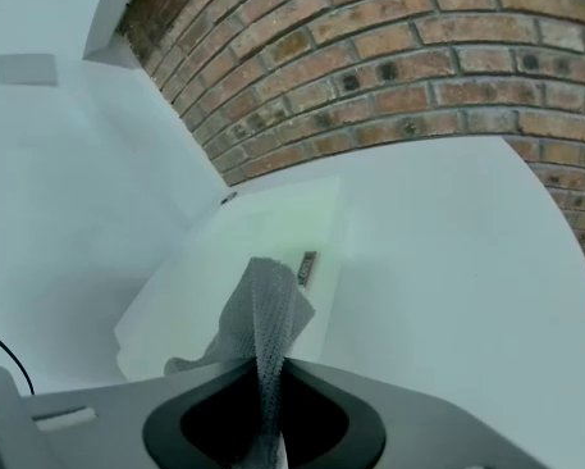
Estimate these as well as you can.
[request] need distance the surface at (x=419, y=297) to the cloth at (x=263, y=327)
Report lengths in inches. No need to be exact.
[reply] 7 in
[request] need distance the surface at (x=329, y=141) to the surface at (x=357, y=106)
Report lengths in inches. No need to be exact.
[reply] 4 in
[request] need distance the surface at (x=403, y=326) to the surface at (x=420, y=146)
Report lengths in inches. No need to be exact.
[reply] 14 in
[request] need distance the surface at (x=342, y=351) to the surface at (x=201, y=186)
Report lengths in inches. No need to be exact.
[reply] 26 in
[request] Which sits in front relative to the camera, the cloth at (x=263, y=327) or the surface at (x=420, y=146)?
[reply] the cloth at (x=263, y=327)
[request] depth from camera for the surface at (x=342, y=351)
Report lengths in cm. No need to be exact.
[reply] 16 cm
